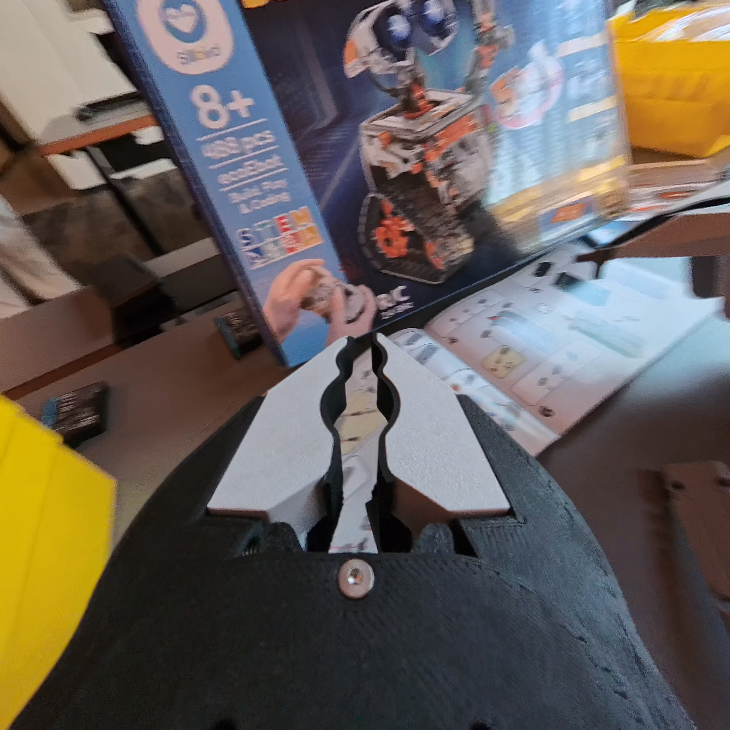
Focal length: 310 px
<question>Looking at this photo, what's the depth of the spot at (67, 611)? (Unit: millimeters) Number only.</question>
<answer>141</answer>
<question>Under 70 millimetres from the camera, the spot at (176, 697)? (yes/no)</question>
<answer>yes</answer>
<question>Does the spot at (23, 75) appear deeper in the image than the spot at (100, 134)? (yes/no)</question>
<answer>yes</answer>
